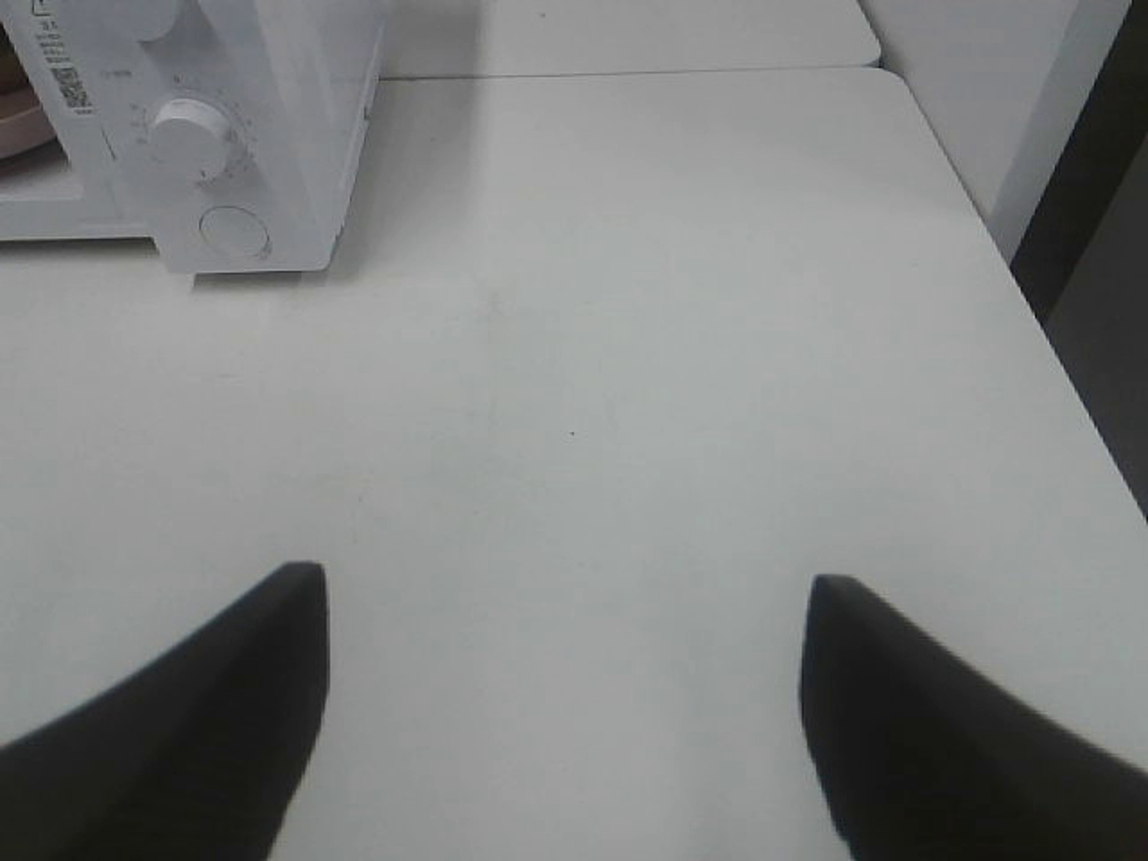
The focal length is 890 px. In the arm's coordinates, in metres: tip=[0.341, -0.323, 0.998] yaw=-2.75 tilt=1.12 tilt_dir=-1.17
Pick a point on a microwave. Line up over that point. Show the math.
Microwave: at (214, 124)
Spot straight below the gripper: below the picture
Error right in the picture ≈ -0.167 m
Error up in the picture ≈ 0.331 m
Picture right, in the arm's axes = (cos(yaw), sin(yaw)) = (cos(-2.75), sin(-2.75)) = (-0.924, -0.382)
Picture up, in the arm's axes = (-sin(yaw), cos(yaw)) = (0.382, -0.924)
Move = error right * picture right + error up * picture up = -0.167 * (-0.924, -0.382) + 0.331 * (0.382, -0.924) = (0.281, -0.242) m
Goal = tip + move = (0.341, -0.323) + (0.281, -0.242) = (0.622, -0.565) m
Distance to move = sqrt(0.281^2 + (-0.242)^2) = 0.371 m
Lined up to begin with (within 0.02 m)? 0.371 >= 0.02, so no
